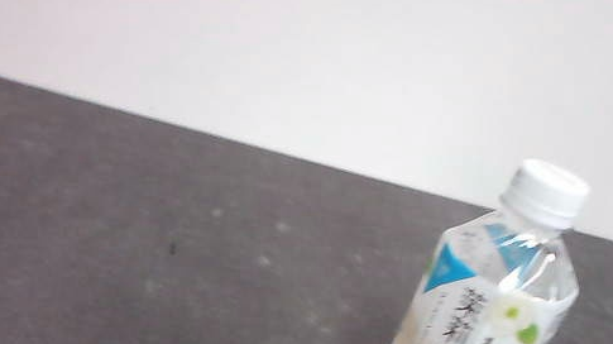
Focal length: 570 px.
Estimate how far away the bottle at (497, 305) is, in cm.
24.4
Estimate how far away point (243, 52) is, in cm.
67.0
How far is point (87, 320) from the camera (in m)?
0.38
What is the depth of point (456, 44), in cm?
68.8
